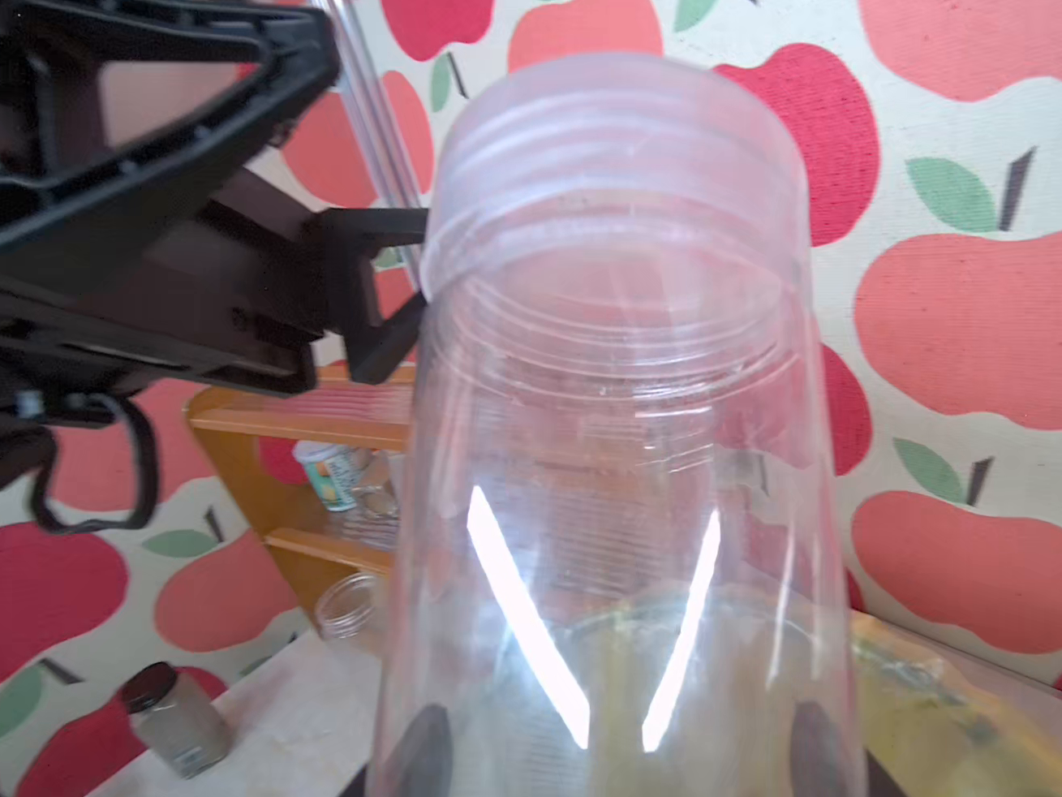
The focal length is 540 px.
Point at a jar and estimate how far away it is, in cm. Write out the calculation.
Position in the image: (179, 725)
Endpoints: (141, 671), (207, 767)
Apparent size = sqrt((207 - 141)^2 + (767 - 671)^2) = 116 px
Physical size: about 11.0 cm
Depth = focal length * physical size / apparent size = 540 * 11.0 / 116 = 51.2 cm
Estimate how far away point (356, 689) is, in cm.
58.7
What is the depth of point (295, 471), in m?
0.59
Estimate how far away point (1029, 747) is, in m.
0.15
